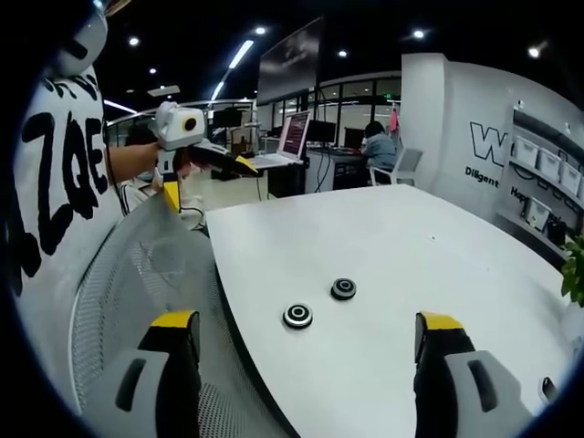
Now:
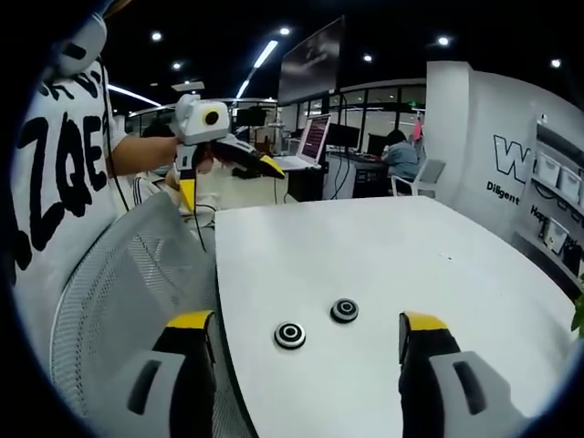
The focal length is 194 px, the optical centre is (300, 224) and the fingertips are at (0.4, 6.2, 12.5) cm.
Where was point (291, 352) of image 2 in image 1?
[301, 331]
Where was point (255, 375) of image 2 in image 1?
[270, 357]
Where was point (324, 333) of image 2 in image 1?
[328, 311]
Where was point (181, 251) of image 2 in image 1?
[178, 251]
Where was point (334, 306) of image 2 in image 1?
[333, 285]
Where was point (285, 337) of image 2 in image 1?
[293, 317]
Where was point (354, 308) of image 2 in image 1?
[352, 286]
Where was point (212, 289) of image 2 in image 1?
[212, 283]
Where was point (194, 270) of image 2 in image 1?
[191, 269]
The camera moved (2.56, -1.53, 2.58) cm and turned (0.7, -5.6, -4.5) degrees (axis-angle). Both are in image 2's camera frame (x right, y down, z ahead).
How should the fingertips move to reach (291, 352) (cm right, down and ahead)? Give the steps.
Same point in image 1: (301, 331)
Lens distortion: large, but it mostly cancels out here
Corrected for the turn = (301, 331) rotated by (-0.7, 5.6, 4.5) degrees = (311, 335)
Disparity in x = 311 - 291 = 20 px
Pixels from centre = 311 - 300 = 11 px
Depth = (focal length * move right - pixels from centre * move ahead) / disparity = (194 * 2.56 - 11 * 2.58) / 20 = (496.64 - 28.38) / 20 = 468.26 / 20 = 23.4 cm
Right of the camera ≈ -1.3 cm
Down from the camera ≈ 18.2 cm
From the fingertips = (right, down, depth) - fingertips = (-1.3, 18.2, 23.4) - (0.4, 6.2, 12.5) = (-1.7, 12.0, 10.9) cm
Between the fingers? no
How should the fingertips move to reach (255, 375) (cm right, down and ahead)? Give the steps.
Same point in image 1: (270, 357)
Lens distortion: too large to triangulate
Estimated depth ≈ 18.6 cm
Right of the camera ≈ -5.7 cm
Down from the camera ≈ 19.1 cm
From the fingertips = (right, down, depth) - fingertips = (-5.7, 19.1, 18.6) - (0.4, 6.2, 12.5) = (-6.1, 12.9, 6.1) cm
Between the fingers? no
